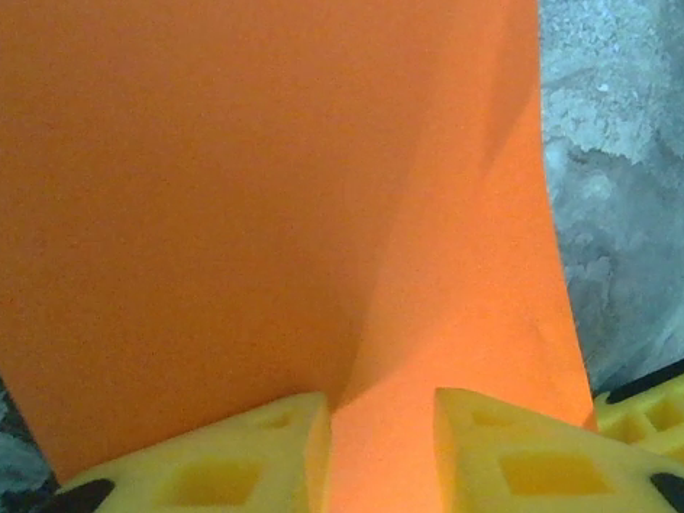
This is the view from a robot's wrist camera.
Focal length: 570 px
Q: Give the straight-line distance between the thin bright orange paper sheet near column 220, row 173 and the tool tip. A rough figure will do. Don't use digits.
A: Five centimetres.
